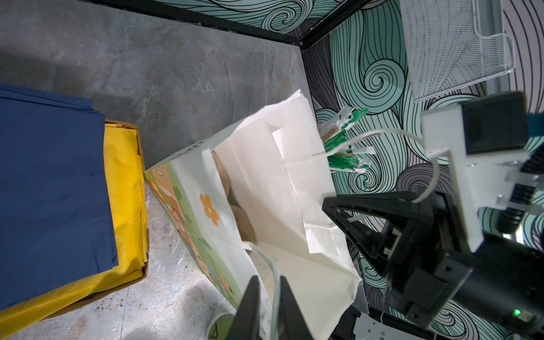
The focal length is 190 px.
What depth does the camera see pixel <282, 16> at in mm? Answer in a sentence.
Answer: Along the camera's viewing axis, pixel <282, 16> is 547 millimetres out.
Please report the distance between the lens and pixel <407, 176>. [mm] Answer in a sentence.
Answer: The camera is separated from pixel <407, 176> by 590 millimetres.
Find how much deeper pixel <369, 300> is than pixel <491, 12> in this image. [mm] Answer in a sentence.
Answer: The range offset of pixel <369, 300> beyond pixel <491, 12> is 437 millimetres.
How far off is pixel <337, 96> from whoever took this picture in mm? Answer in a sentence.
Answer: From the viewpoint of this photo, pixel <337, 96> is 670 millimetres away.
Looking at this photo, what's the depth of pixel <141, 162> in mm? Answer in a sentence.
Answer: From the look of it, pixel <141, 162> is 292 millimetres from the camera.
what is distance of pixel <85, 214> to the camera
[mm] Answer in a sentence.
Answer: The estimated depth of pixel <85, 214> from the camera is 245 millimetres.
